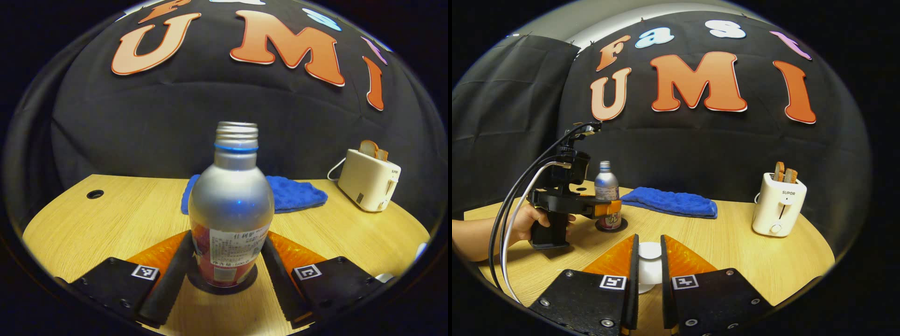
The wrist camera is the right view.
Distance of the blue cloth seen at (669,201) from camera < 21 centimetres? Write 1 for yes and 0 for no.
0
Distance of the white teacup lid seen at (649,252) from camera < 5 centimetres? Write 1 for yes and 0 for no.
0
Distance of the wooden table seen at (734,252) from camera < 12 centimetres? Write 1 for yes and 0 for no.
0
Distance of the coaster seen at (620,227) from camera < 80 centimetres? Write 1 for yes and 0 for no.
1
